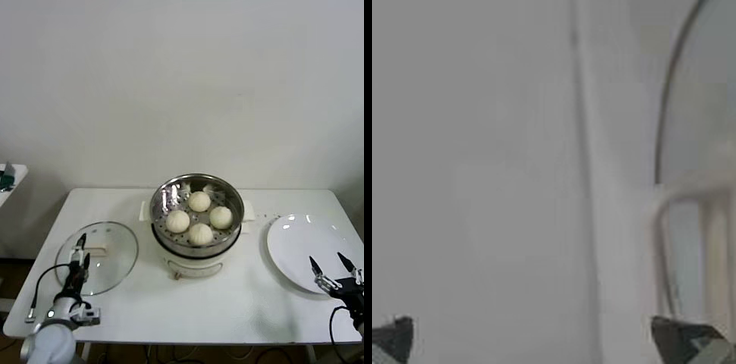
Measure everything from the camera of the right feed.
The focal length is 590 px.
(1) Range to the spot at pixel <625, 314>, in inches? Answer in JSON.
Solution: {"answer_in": 21.4}
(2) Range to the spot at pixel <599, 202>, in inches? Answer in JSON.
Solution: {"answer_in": 22.7}
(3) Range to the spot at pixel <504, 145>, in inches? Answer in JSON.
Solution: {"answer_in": 23.2}
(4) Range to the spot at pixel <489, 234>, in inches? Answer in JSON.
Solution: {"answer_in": 23.5}
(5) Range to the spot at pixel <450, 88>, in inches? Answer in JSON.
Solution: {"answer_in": 22.5}
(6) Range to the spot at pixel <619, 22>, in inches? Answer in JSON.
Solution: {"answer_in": 18.3}
